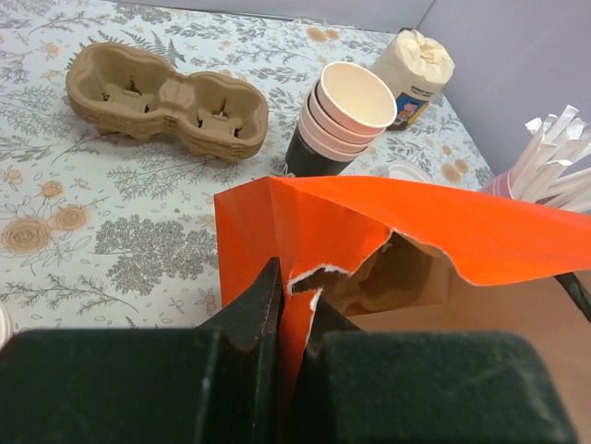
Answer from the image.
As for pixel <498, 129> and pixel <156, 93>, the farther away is pixel <498, 129>.
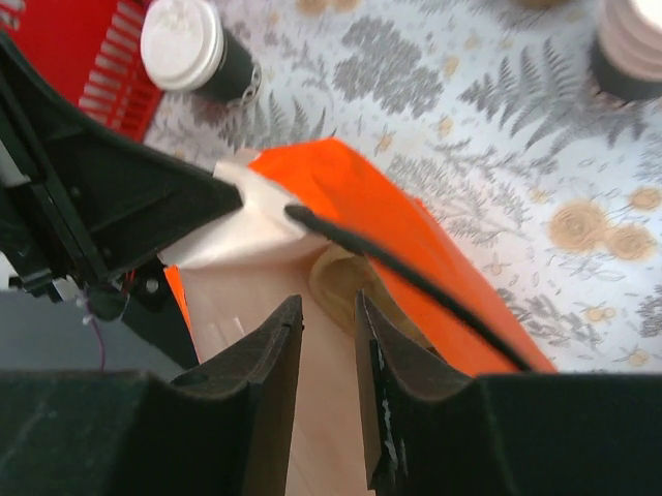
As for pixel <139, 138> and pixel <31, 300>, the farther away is pixel <31, 300>.
